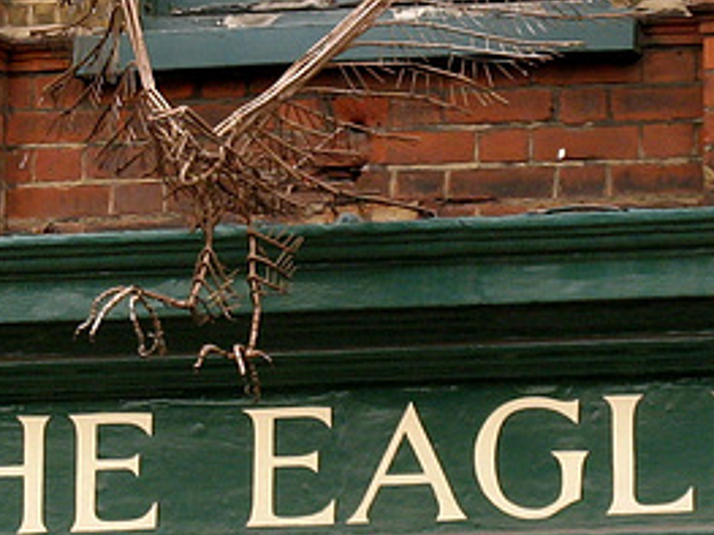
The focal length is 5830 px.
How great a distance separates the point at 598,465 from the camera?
14.1 meters

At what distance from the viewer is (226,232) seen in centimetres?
1429

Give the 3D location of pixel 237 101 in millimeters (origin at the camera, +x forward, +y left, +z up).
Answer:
(15020, 308, 426)

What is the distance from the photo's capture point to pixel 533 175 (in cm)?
1476

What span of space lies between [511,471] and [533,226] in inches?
24.3

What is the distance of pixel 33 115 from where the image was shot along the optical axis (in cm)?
1524

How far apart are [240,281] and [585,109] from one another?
41.3 inches

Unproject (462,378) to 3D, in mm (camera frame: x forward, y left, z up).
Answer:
(14311, -260, -273)

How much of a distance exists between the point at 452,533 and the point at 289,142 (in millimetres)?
1042

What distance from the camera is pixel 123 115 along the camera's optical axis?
580 inches

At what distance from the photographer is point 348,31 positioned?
14031 millimetres

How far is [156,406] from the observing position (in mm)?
14576

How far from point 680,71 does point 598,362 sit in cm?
90

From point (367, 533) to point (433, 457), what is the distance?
0.80 ft

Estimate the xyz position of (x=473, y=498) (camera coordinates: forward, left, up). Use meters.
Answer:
(14.21, -0.28, -0.56)

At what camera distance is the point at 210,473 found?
1448 cm

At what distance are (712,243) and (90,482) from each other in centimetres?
173

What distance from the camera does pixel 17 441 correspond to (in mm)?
14647
